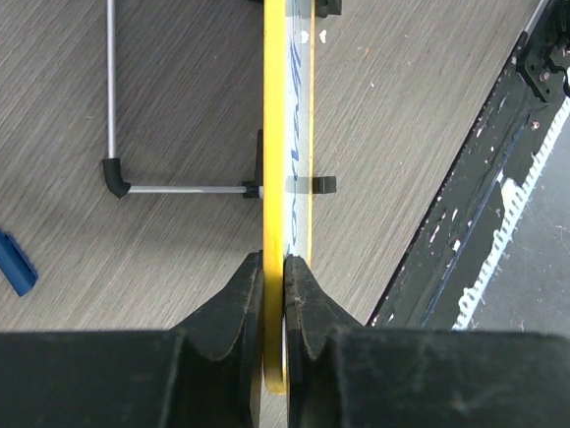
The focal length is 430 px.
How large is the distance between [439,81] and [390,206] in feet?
0.439

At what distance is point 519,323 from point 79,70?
0.541 meters

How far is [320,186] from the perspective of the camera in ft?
1.077

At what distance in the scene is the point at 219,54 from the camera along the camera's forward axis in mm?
303

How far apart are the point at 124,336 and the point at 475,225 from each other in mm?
481

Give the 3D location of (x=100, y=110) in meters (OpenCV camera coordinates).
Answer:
(-0.118, -0.066, 0.269)

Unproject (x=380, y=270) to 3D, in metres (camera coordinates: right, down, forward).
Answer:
(0.090, 0.053, 0.404)

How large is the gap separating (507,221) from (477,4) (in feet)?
0.781

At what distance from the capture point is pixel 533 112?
0.492 m

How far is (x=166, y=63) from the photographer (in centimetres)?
28.6

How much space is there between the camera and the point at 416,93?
0.402 metres

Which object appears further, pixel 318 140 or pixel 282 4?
pixel 318 140

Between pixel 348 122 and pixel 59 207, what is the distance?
9.22 inches

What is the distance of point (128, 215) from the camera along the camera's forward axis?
284 millimetres

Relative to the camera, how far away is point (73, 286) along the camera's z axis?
27.2 cm

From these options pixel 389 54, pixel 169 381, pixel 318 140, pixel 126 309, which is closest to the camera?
pixel 169 381

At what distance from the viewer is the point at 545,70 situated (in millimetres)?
485

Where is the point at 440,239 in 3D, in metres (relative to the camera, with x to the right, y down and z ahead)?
(0.160, 0.026, 0.439)

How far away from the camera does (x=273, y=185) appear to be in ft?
0.389

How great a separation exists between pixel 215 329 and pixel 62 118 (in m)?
0.231

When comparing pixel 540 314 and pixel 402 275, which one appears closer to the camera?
pixel 402 275

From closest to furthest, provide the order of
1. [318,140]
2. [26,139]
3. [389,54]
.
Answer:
[26,139] → [318,140] → [389,54]

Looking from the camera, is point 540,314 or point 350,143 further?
point 540,314
